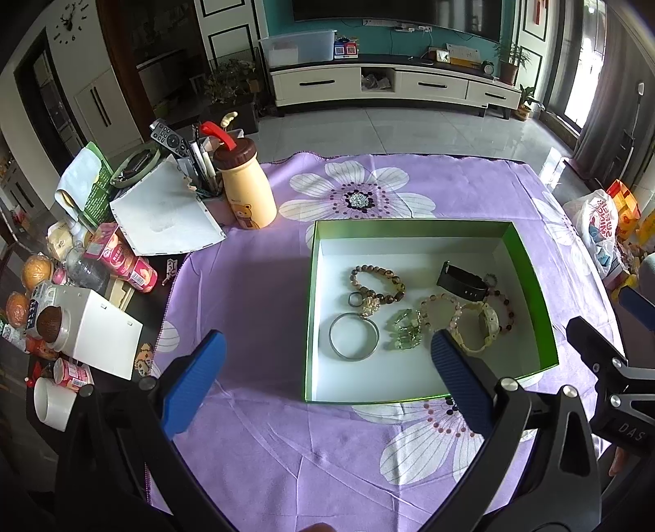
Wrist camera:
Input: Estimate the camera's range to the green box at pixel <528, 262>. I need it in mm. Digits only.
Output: 244
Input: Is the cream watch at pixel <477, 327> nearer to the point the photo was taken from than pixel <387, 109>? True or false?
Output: true
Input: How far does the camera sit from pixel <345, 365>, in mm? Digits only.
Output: 269
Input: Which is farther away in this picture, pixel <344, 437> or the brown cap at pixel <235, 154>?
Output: brown cap at pixel <235, 154>
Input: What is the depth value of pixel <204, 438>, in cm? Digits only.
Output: 22.0
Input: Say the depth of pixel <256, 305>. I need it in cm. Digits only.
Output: 32.1
